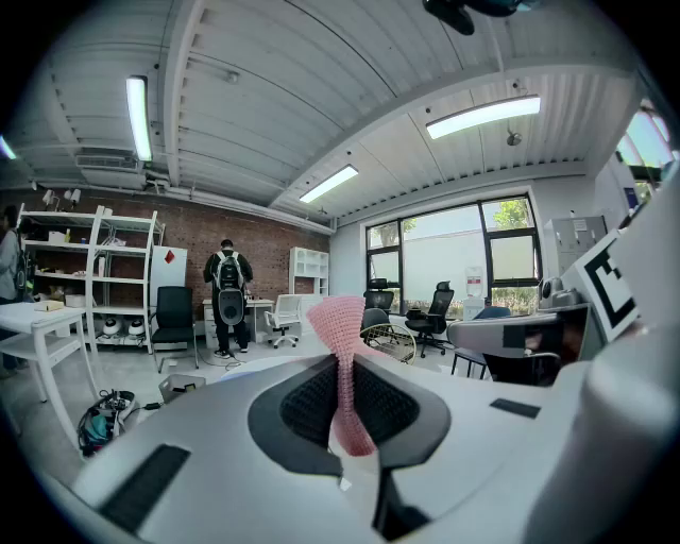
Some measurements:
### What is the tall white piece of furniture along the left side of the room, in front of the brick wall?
A shelving unit

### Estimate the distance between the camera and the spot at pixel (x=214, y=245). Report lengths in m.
2.42 metres

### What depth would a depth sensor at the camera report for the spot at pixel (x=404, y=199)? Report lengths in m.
2.79 metres

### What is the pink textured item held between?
The gripper's dark jaws

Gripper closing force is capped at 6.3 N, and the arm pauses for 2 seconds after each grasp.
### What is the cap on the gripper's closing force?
6.3 N

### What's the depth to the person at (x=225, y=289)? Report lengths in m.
1.75 metres

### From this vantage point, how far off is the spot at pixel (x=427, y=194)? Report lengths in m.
2.49 metres

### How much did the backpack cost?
The photo can't show what the backpack cost.

